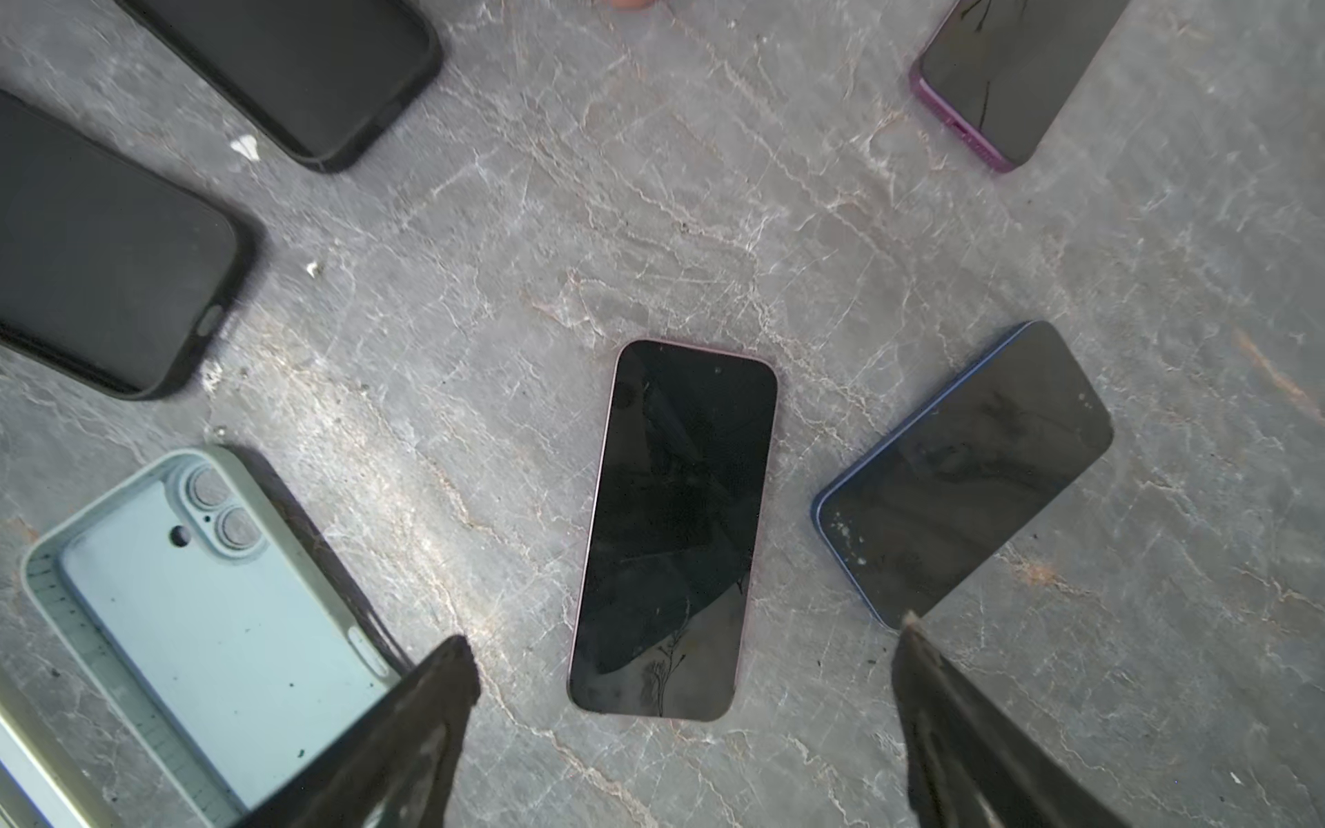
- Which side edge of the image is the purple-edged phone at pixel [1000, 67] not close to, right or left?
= left
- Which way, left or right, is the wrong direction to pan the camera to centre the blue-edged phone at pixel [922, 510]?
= left
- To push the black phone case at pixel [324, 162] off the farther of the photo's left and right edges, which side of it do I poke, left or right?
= left
